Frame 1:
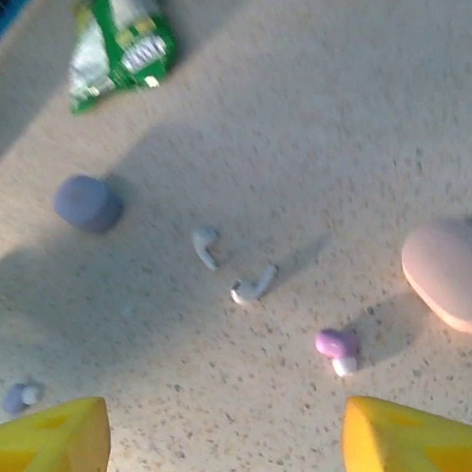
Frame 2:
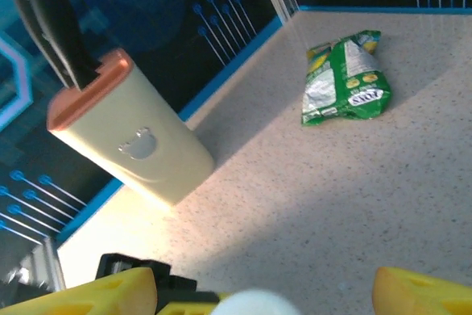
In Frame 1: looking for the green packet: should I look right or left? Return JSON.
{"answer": "left"}
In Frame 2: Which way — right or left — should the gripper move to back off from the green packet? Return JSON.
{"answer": "left"}
